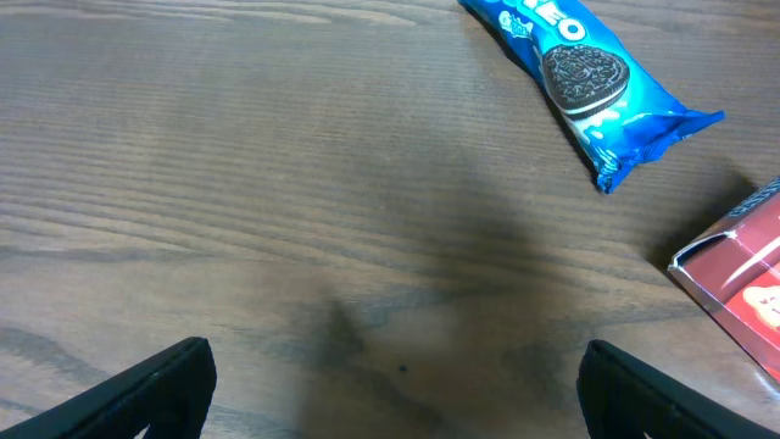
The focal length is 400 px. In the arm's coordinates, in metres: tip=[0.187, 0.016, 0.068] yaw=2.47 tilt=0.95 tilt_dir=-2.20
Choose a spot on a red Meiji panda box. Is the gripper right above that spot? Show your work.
Red Meiji panda box: pixel (724, 268)
Spot straight below the gripper: (401, 390)
Gap right in the picture: about 0.123 m
Gap up in the picture: about 0.039 m
Picture right, in the arm's axes = (cos(yaw), sin(yaw)) = (cos(2.47), sin(2.47)) = (-0.783, 0.622)
Picture up, in the arm's axes = (-sin(yaw), cos(yaw)) = (-0.622, -0.783)
Move = gap right * picture right + gap up * picture up = 0.123 * (-0.783, 0.622) + 0.039 * (-0.622, -0.783) = (-0.121, 0.046) m
Target = tip + move = (0.187, 0.016) + (-0.121, 0.046) = (0.066, 0.062) m
Distance to move = sqrt((-0.121)^2 + 0.046^2) = 0.129 m
Lined up (within 0.02 m)? 0.129 >= 0.02, so no
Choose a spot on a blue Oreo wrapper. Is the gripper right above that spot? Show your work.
Blue Oreo wrapper: pixel (627, 120)
Spot straight below the gripper: (401, 390)
Gap right in the picture: about 0.106 m
Gap up in the picture: about 0.112 m
Picture right, in the arm's axes = (cos(yaw), sin(yaw)) = (cos(2.47), sin(2.47)) = (-0.783, 0.622)
Picture up, in the arm's axes = (-sin(yaw), cos(yaw)) = (-0.622, -0.783)
Move = gap right * picture right + gap up * picture up = 0.106 * (-0.783, 0.622) + 0.112 * (-0.622, -0.783) = (-0.153, -0.022) m
Target = tip + move = (0.187, 0.016) + (-0.153, -0.022) = (0.034, -0.006) m
Distance to move = sqrt((-0.153)^2 + (-0.022)^2) = 0.155 m
Lined up (within 0.02 m)? 0.155 >= 0.02, so no
